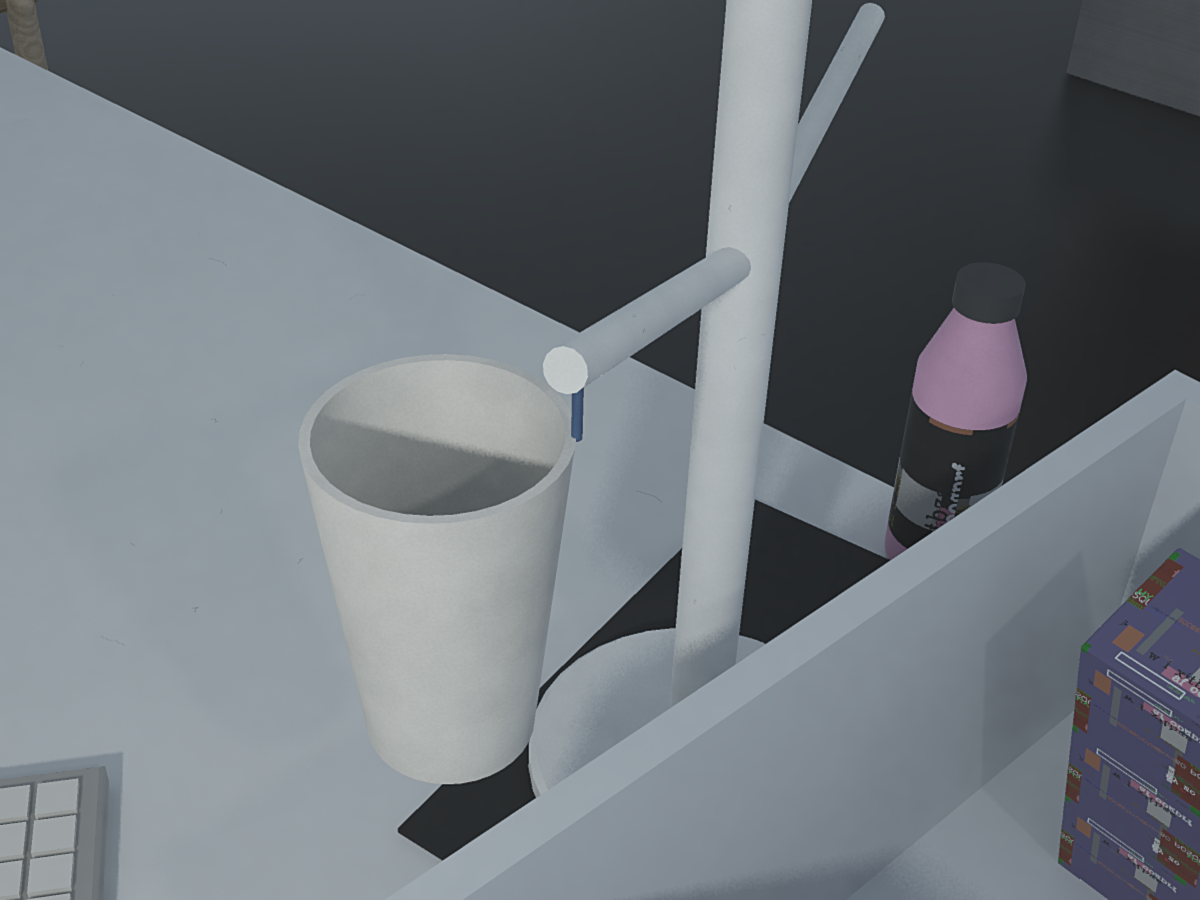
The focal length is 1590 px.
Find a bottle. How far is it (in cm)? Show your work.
Pixel: (961, 407)
Edge pixels: (909, 405), (1015, 425)
Span in the image = √((1015 − 909)² + (425 − 405)²) = 108 px
Actual span ≈ 4.8 cm
Distance from the camera = focal length × actual span ÷ span in the image = 1590 × 4.8 ÷ 108 = 70.7 cm
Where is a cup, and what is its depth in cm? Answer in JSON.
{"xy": [442, 577], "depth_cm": 40.9}
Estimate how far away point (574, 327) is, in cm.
221.0
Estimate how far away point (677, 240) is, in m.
2.403
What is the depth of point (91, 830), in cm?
63.4
